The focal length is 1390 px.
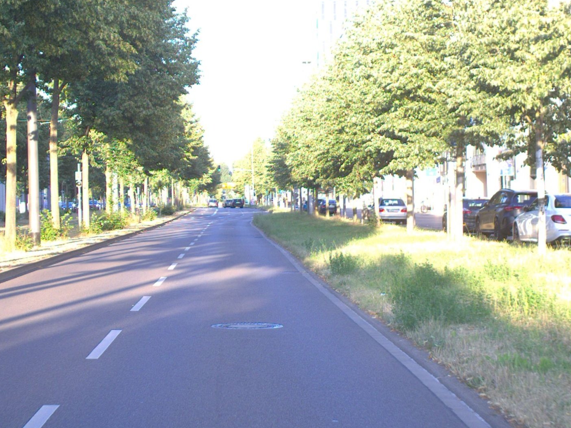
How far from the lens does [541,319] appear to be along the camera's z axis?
48.1 feet

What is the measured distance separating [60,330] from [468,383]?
22.4 feet

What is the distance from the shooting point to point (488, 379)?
10.8 meters

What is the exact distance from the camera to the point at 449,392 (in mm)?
11005

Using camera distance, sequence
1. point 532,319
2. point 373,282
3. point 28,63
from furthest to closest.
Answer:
point 28,63 → point 373,282 → point 532,319

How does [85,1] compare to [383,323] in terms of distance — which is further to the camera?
[85,1]

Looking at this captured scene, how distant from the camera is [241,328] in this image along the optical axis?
16645 mm

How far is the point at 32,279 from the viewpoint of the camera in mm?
26919

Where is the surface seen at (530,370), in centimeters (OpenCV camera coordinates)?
(191, 121, 1089)

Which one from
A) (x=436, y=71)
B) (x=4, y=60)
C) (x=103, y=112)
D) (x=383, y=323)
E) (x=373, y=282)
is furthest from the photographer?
(x=103, y=112)

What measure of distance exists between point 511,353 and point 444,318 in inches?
93.1

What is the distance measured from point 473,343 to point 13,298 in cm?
1079

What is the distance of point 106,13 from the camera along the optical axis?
29377mm

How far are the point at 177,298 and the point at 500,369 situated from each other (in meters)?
11.6

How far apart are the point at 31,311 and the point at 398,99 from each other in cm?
2046

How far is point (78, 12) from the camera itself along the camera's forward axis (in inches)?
1123

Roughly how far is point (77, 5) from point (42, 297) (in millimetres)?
8649

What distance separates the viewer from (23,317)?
18399mm

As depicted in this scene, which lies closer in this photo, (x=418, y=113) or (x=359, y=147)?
(x=418, y=113)

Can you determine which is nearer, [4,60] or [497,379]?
[497,379]

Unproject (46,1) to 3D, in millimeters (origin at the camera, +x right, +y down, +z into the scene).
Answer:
(-4541, -4026, 26341)

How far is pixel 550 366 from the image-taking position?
1127cm

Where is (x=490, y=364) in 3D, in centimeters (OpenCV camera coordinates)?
(172, 125, 1172)
